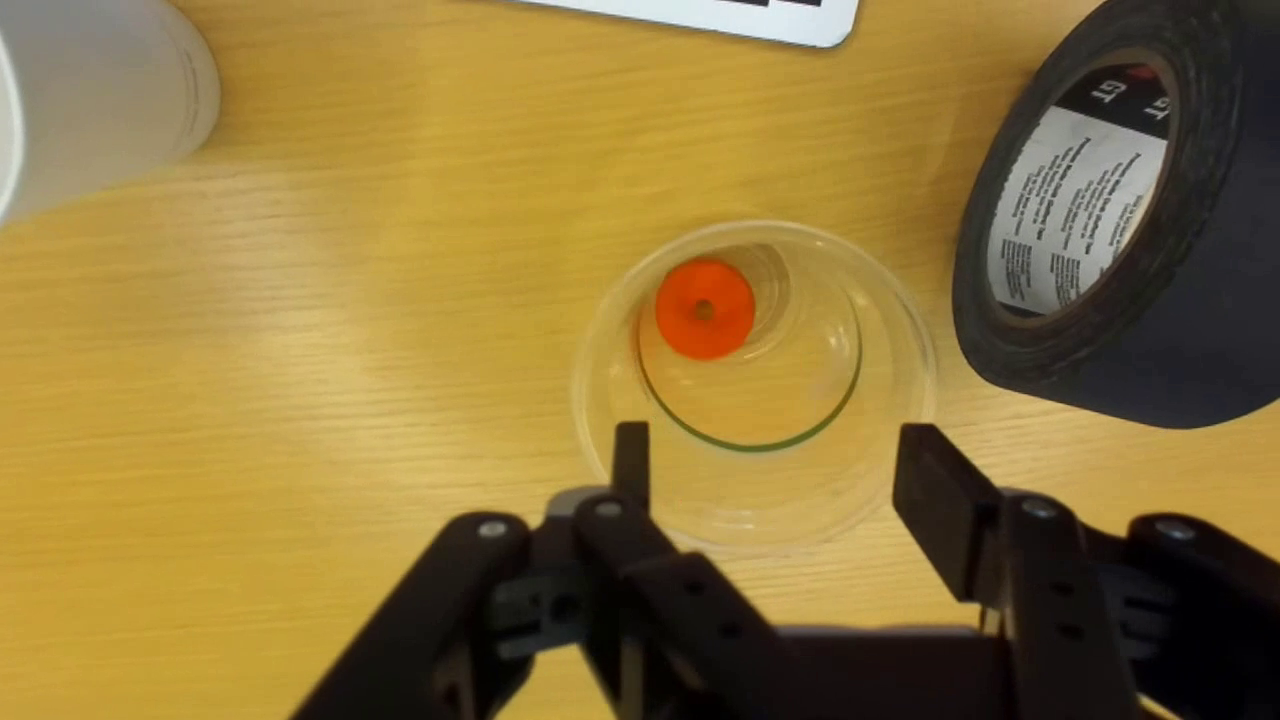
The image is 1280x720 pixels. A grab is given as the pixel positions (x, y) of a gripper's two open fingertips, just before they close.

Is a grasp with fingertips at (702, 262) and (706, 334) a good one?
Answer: No

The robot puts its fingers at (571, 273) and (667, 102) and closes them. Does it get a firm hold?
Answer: No

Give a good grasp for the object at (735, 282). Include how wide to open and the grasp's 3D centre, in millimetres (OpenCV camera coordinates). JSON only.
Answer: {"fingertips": [[630, 314], [775, 285]], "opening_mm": 58, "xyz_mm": [24, -26, 290]}

